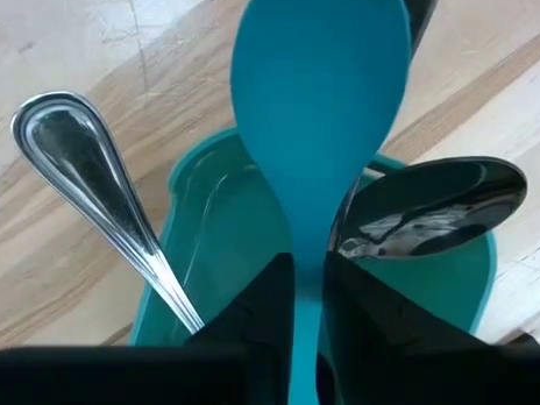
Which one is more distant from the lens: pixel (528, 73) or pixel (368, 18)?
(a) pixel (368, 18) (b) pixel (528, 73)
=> b
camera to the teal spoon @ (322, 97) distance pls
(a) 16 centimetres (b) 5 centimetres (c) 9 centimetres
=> c
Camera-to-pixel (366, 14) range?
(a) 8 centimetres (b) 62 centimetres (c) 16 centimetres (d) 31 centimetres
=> a
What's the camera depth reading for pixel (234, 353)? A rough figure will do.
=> 3 centimetres
